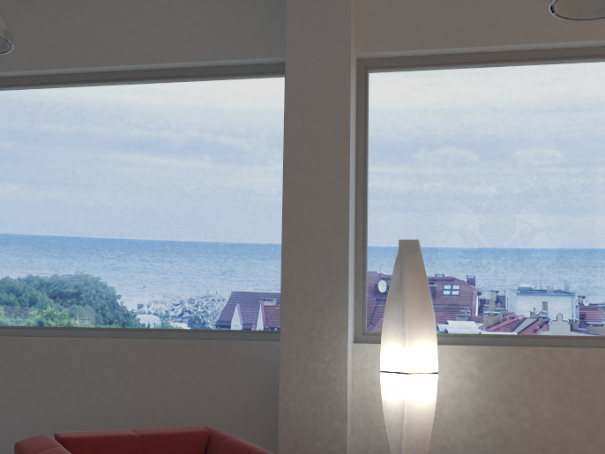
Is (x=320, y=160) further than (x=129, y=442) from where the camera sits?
Yes

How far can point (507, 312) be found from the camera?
15.3 feet

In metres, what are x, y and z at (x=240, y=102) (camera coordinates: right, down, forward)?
(-0.41, -0.82, 5.16)

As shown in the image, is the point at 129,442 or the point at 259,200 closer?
the point at 129,442

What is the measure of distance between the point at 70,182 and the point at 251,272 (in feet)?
4.68

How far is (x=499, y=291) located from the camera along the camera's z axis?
4697mm

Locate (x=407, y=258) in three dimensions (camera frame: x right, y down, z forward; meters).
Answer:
(0.57, 0.17, 4.29)

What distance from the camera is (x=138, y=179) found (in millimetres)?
5217

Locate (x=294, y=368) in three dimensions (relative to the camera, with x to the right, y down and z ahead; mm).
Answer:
(-49, 827, 4527)

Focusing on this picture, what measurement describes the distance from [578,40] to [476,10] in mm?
630

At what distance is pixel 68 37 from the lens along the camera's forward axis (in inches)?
209

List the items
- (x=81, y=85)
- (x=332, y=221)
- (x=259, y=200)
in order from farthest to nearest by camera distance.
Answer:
(x=81, y=85), (x=259, y=200), (x=332, y=221)

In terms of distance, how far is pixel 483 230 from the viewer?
477 centimetres

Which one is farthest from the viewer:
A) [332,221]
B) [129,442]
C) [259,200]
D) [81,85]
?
[81,85]

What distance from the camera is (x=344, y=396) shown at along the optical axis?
4451 mm

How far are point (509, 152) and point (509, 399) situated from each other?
1.48 metres

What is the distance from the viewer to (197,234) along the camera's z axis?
5.09 m

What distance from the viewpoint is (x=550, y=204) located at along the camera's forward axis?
471 cm

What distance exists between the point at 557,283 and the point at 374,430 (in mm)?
1392

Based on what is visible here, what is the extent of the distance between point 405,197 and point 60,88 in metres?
2.49

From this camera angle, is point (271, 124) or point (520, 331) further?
point (271, 124)

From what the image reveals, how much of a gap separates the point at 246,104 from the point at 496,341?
86.0 inches

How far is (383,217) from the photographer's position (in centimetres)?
488
